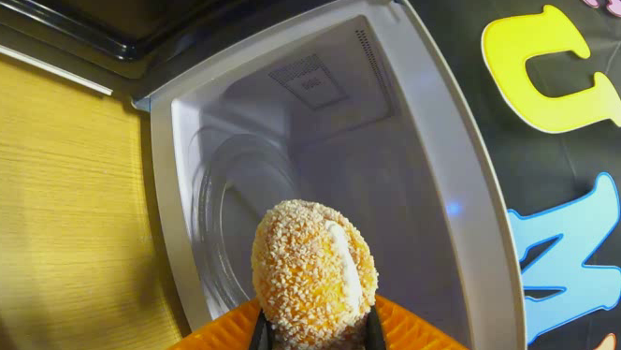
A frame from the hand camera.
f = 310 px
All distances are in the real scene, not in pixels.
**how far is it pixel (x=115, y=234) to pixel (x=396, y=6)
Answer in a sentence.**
Pixel (x=115, y=234) and pixel (x=396, y=6) are 27 cm apart.

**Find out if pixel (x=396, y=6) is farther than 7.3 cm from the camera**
yes

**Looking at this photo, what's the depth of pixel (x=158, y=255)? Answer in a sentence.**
From the viewpoint of this photo, pixel (x=158, y=255) is 22 cm away.

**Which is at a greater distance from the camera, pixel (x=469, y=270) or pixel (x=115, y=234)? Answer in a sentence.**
Of pixel (x=469, y=270) and pixel (x=115, y=234), the more remote from the camera is pixel (x=115, y=234).

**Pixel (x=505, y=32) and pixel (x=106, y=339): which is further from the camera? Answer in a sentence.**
Out of pixel (x=505, y=32) and pixel (x=106, y=339), the one further from the camera is pixel (x=505, y=32).

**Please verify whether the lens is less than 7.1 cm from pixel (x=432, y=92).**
no

